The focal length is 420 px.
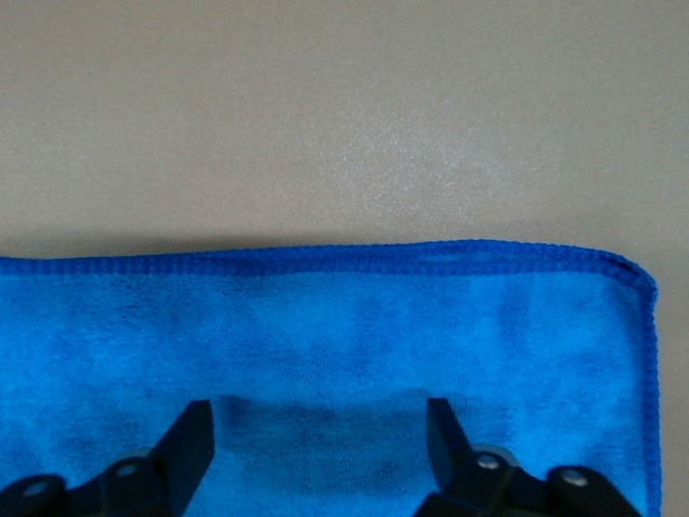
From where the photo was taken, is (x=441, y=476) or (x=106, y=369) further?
(x=106, y=369)

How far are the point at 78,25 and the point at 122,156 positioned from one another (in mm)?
45

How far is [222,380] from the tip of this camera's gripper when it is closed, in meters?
0.04

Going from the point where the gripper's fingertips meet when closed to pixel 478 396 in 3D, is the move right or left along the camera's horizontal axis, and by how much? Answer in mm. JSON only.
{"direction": "right", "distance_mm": 58}

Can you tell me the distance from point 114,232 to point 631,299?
185 millimetres

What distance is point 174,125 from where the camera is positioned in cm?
14.3

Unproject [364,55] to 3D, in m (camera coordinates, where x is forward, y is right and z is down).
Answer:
(0.142, 0.006, -0.070)

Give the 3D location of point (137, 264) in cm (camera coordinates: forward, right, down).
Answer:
(14.3, -7.2, 0.1)

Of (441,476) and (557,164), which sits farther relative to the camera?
(557,164)

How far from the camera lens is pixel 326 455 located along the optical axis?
0.492ft

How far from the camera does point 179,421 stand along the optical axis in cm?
13.4

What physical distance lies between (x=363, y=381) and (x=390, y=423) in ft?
0.06

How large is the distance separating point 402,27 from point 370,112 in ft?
0.10

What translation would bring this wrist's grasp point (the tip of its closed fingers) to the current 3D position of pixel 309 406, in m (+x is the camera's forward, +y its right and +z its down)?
(-0.015, -0.003, -0.007)

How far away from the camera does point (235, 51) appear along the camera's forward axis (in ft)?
0.46

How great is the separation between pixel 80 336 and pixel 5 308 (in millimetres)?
27

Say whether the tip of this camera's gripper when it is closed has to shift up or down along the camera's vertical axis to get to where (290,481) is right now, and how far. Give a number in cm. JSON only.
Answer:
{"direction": "down", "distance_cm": 2.1}

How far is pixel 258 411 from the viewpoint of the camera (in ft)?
0.49

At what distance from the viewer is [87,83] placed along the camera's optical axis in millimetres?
141

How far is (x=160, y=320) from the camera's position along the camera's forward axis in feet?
0.48

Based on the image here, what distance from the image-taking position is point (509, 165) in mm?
146

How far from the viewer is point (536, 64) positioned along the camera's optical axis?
143 mm

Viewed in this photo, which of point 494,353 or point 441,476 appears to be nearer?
point 441,476

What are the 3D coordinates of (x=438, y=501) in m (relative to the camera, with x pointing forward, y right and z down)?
(0.087, 0.019, 0.051)

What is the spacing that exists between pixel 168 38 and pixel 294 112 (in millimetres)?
49
